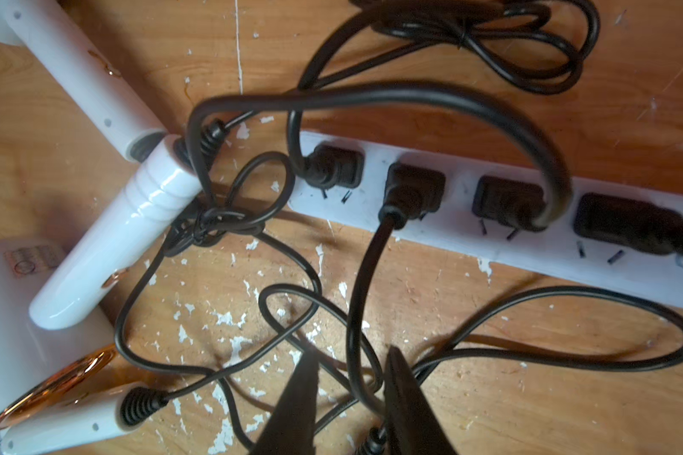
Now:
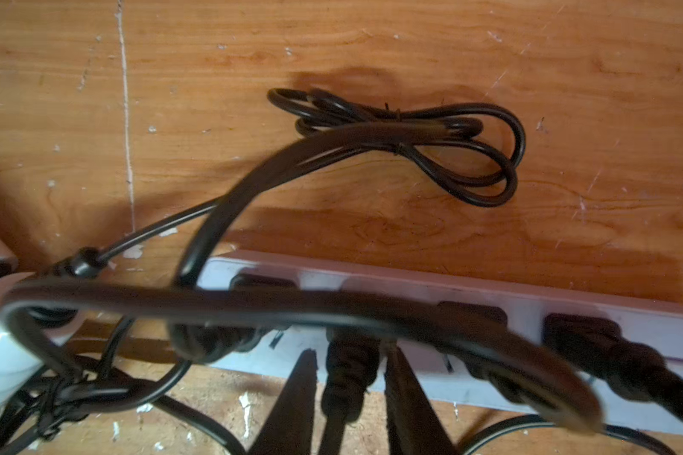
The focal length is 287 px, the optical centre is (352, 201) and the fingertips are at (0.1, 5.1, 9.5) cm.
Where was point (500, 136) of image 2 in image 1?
[573, 29]
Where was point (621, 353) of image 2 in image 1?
[642, 213]
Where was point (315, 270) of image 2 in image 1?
[378, 145]
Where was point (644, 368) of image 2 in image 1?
[664, 225]
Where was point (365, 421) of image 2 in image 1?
[410, 278]
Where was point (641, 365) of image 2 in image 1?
[662, 223]
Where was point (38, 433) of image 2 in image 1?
[193, 238]
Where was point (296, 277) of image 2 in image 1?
[363, 150]
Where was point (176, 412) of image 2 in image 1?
[273, 244]
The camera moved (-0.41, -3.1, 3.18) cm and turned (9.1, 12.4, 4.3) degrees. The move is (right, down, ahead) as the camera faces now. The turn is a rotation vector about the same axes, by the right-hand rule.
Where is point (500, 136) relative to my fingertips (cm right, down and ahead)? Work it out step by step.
Match in image 1: (573, 29)
Lens distortion: small, but non-square pixels can throw off triangulation
Depth ~ 14.8 cm
Right of the camera ~ 7.7 cm
Down from the camera ~ -3.1 cm
From the fingertips = (right, down, depth) - fingertips = (7.7, -3.1, 14.8) - (0.1, 5.1, 9.5) = (7.6, -8.2, 5.3) cm
Between the fingers? no
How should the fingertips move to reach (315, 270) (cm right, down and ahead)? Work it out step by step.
Match in image 1: (378, 145)
Lens distortion: small, but non-square pixels can throw off triangulation
Depth ~ 12.8 cm
Right of the camera ~ -1.6 cm
Down from the camera ~ 2.9 cm
From the fingertips = (right, down, depth) - fingertips = (-1.6, 2.9, 12.8) - (0.1, 5.1, 9.5) = (-1.7, -2.2, 3.3) cm
Between the fingers? no
